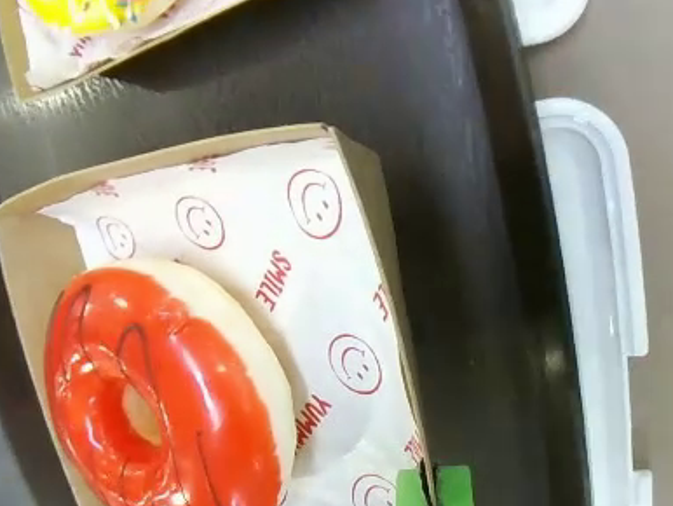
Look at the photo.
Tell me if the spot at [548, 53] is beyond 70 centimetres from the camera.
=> no
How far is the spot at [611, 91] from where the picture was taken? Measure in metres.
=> 0.383 metres or so.
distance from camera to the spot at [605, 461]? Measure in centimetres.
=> Somewhere near 43.9 centimetres.
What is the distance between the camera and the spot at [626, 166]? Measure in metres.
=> Roughly 0.370 metres from the viewpoint.
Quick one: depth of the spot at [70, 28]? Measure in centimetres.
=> It's 21.8 centimetres away.
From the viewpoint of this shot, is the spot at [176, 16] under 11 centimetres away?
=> no
